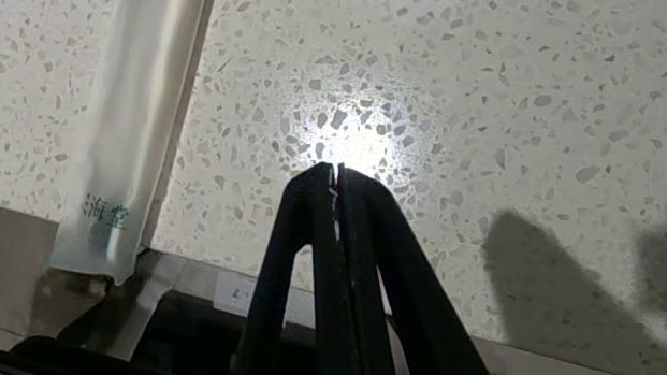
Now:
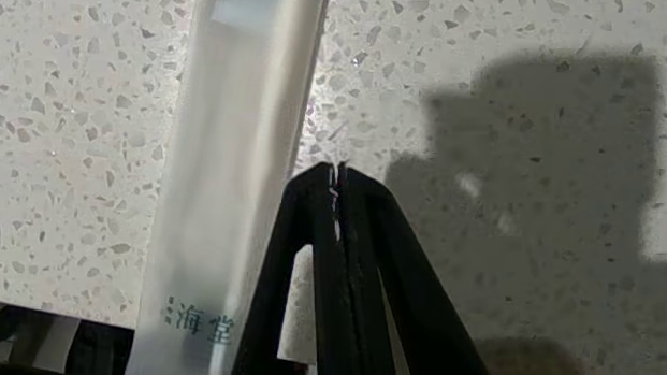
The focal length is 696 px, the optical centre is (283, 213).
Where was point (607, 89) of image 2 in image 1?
[438, 29]
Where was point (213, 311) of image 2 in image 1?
[115, 202]
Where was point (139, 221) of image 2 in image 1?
[76, 136]
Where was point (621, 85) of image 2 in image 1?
[450, 25]
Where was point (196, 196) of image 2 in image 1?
[113, 112]
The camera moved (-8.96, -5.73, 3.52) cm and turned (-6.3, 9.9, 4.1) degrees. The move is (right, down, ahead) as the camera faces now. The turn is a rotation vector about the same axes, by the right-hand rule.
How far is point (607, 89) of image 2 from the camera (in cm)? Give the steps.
In image 1: (438, 29)
Lens distortion: small
Without the rotation = (438, 29) rotated by (6.3, -9.9, -4.1) degrees = (302, -57)
Disparity in x = 302 - 607 = -305 px
Pixels from centre = 302 - 283 = 19 px
Depth = (focal length * move right - pixels from centre * move ahead) / disparity = (696 * (-8.96) - 19 * 3.52) / (-305) = (-6236.16 - 66.88) / (-305) = -6303.04 / (-305) = 20.7 cm
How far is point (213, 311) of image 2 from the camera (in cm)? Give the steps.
In image 1: (115, 202)
Lens distortion: small
Without the rotation = (115, 202) rotated by (6.3, -9.9, -4.1) degrees = (-24, 139)
Disparity in x = -24 - 213 = -237 px
Pixels from centre = -24 - 283 = -307 px
Depth = (focal length * move right - pixels from centre * move ahead) / disparity = (696 * (-8.96) - (-307) * 3.52) / (-237) = (-6236.16 - (-1080.64)) / (-237) = -5155.52 / (-237) = 21.8 cm
